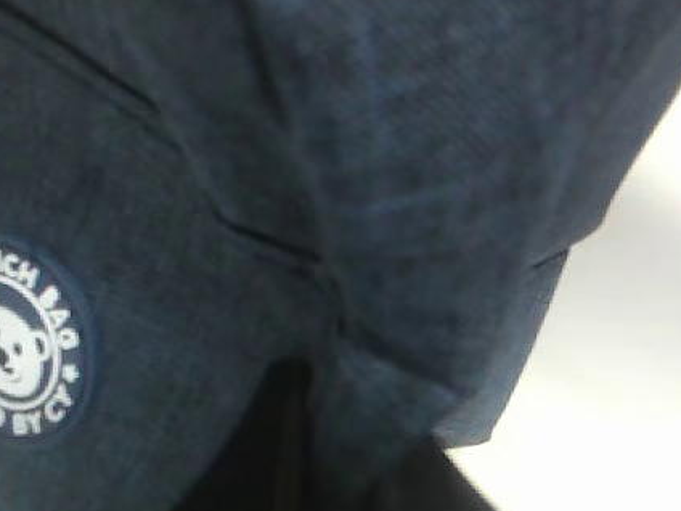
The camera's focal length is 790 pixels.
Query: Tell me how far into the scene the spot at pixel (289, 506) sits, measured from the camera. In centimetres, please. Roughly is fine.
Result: 8 cm
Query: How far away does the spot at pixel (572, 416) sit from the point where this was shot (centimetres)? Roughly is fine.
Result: 25 cm
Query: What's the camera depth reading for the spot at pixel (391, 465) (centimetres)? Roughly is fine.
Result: 9 cm
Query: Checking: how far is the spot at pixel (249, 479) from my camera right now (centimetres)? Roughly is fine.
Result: 9 cm
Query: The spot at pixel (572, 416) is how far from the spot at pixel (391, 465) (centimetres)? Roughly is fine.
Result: 17 cm
